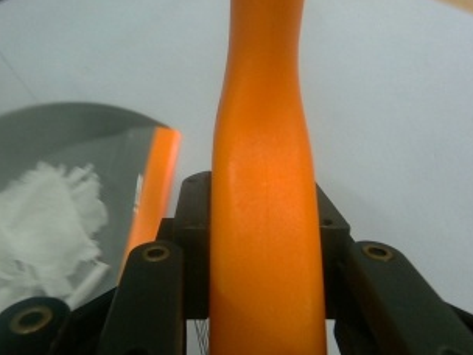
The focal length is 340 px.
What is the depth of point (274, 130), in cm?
8.2
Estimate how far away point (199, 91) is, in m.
0.255
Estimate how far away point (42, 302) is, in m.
0.062
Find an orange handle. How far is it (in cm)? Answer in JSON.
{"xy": [265, 281], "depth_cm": 6.9}
